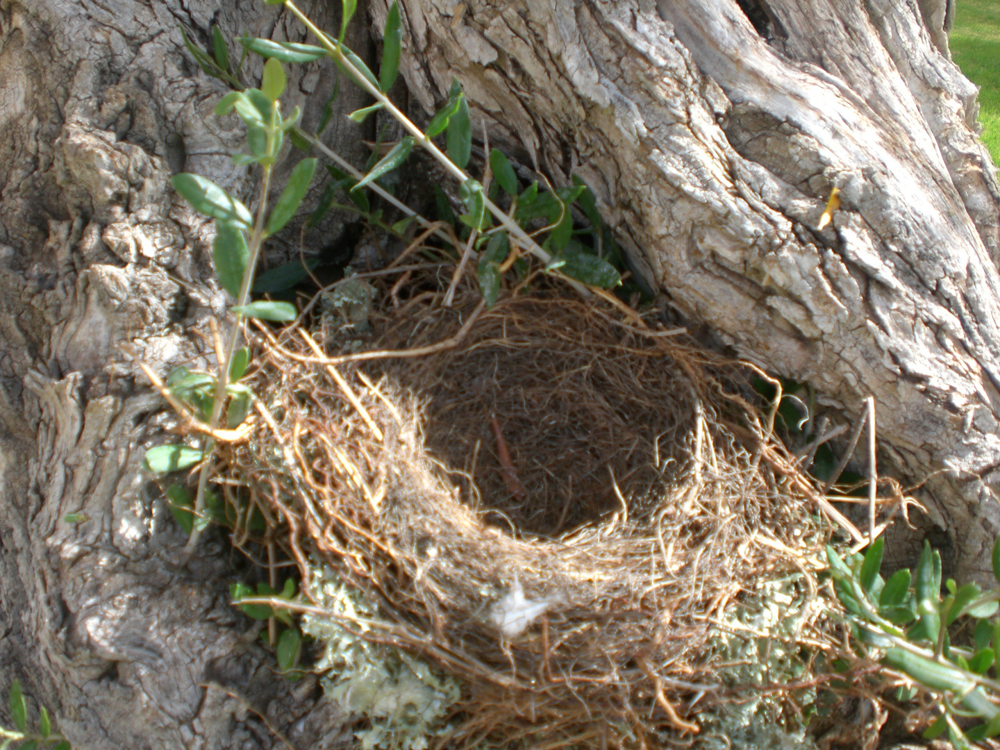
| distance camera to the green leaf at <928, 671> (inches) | 10.0 |
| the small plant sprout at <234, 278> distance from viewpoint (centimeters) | 27.8 |
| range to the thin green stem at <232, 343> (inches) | 11.4 |
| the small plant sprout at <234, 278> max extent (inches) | 5.9 |
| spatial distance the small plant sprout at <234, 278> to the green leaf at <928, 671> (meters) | 0.231 |
